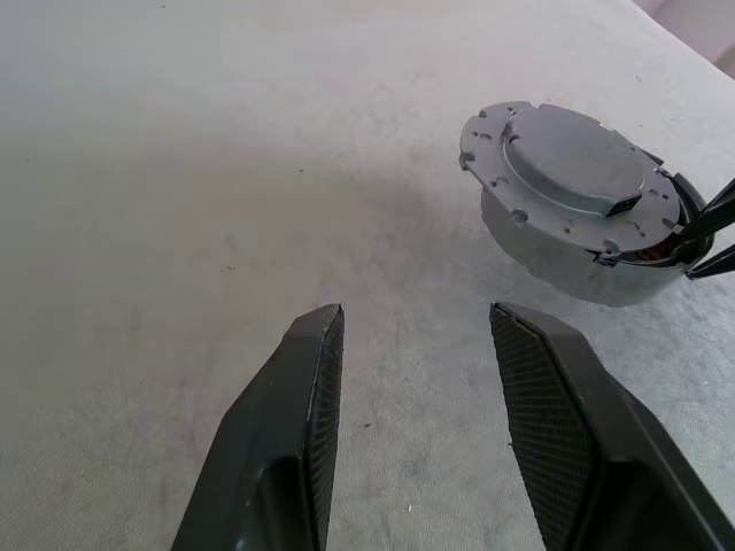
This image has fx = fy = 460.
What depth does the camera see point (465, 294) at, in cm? I'd say 19.6 centimeters.
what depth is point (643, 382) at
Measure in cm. Estimated at 19.4 centimeters.
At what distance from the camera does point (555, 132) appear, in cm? It's 18.6 centimeters away.
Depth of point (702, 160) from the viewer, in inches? About 13.3 inches from the camera.
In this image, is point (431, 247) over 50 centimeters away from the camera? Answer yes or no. no
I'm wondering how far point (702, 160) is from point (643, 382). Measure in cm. About 23.8 centimeters.
